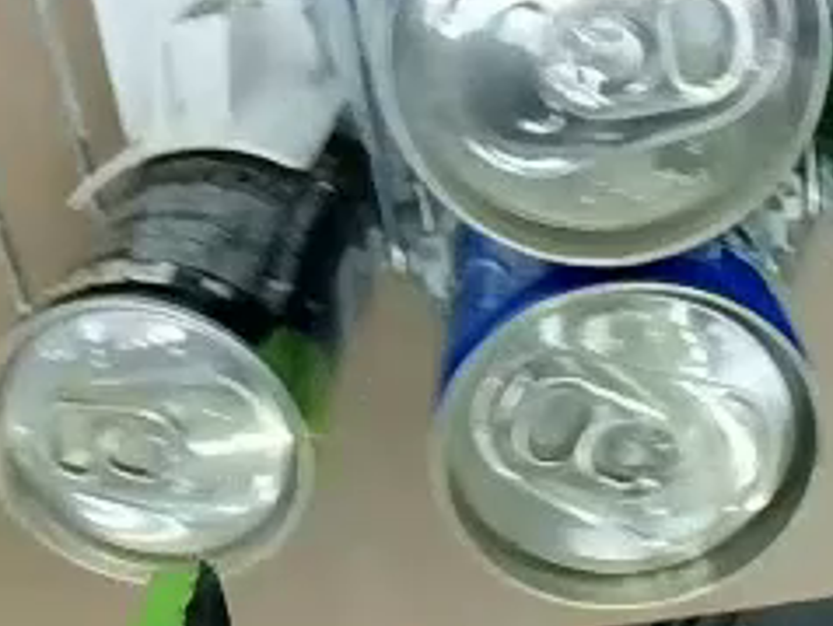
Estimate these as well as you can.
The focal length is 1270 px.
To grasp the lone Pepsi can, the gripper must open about 5.0 cm.
